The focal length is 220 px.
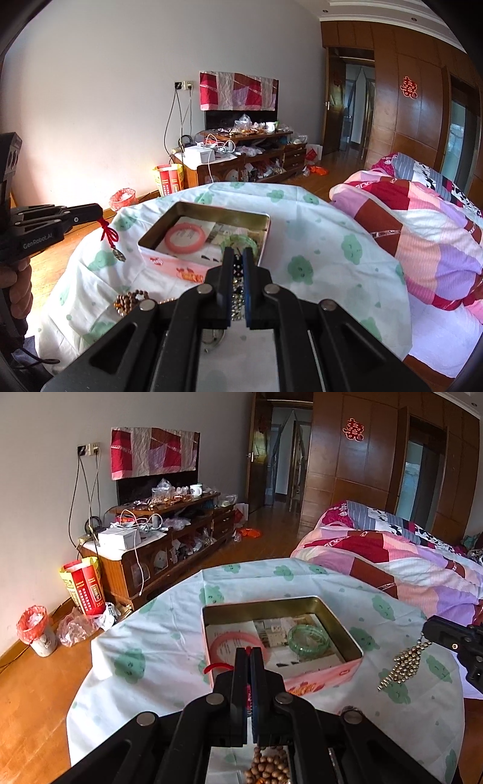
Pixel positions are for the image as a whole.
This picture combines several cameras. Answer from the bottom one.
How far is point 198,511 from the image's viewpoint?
1.80 meters

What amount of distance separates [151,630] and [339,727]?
31.2 cm

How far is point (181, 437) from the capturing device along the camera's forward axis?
1463mm

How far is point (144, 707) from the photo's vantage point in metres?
0.20

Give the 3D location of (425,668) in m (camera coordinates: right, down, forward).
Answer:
(0.312, 0.134, 0.263)

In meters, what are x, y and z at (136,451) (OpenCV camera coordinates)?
(-0.688, -0.906, 1.142)

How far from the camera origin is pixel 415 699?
0.22 metres

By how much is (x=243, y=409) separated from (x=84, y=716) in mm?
3370

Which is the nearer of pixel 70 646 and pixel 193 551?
pixel 70 646

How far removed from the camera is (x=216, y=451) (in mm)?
2148

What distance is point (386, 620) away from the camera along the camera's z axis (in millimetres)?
374

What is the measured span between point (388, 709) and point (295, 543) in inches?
95.04

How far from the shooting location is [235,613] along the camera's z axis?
1.135 feet

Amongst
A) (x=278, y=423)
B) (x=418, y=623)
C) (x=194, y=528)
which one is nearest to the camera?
(x=418, y=623)

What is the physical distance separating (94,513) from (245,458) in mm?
2382

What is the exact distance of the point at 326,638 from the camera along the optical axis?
0.32 meters

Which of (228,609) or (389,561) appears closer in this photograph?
(228,609)

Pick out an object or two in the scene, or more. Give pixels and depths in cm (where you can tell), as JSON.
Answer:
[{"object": "green bangle", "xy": [308, 637]}, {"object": "open pink tin box", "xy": [318, 679], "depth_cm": 23.5}, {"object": "tablecloth", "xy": [156, 636], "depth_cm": 30.9}, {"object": "cluttered wooden cabinet", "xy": [167, 547], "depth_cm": 141.2}]
